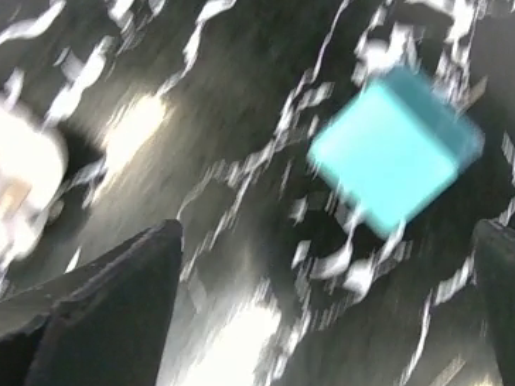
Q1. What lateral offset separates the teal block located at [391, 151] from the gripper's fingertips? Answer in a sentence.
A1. The arm's lateral step to align the jaws with the teal block located at [391, 151] is 2.1 centimetres to the right.

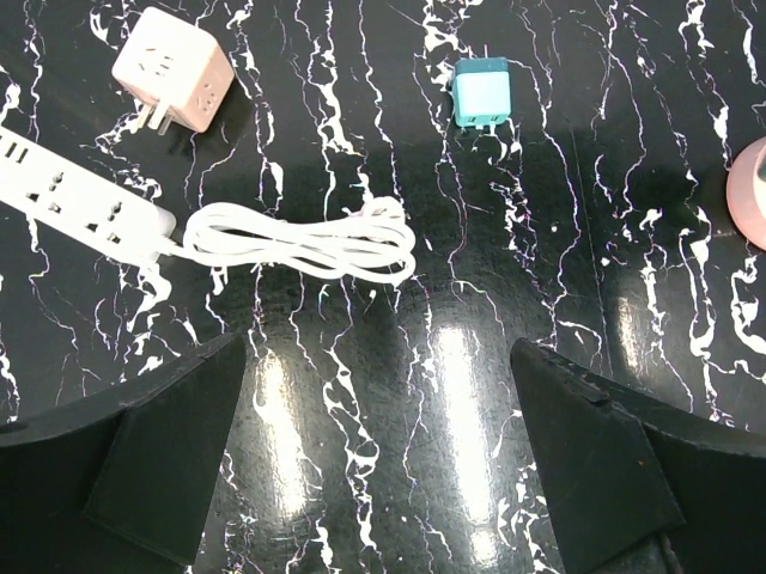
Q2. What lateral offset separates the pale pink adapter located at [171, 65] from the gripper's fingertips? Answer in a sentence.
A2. The arm's lateral step to align the jaws with the pale pink adapter located at [171, 65] is 14.8 centimetres to the left.

